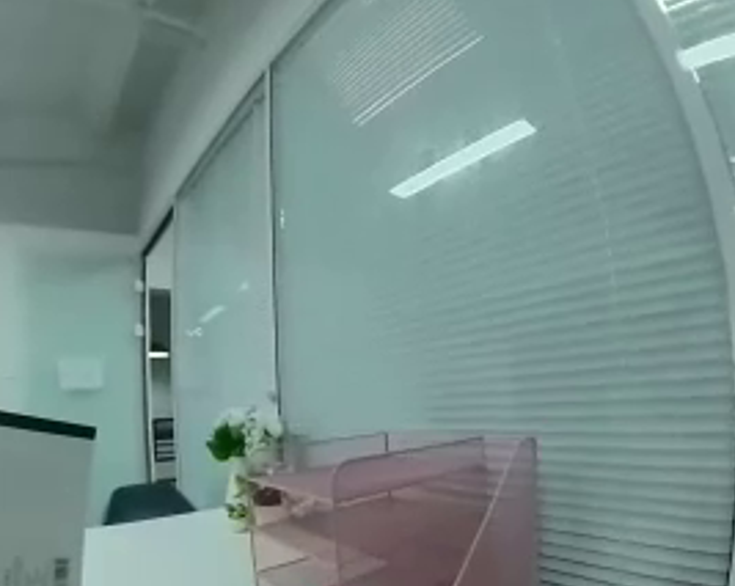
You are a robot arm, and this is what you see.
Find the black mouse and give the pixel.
I don't see the black mouse anywhere in the frame.

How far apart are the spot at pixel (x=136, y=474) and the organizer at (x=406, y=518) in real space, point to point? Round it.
It comes to 9 ft.

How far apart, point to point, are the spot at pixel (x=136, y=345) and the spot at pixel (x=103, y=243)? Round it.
Around 3 ft.

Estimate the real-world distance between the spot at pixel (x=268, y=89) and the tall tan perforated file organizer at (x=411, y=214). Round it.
There isn't a tall tan perforated file organizer in this view.

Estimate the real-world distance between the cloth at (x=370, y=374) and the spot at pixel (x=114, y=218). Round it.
I don't see any cloth in this image.

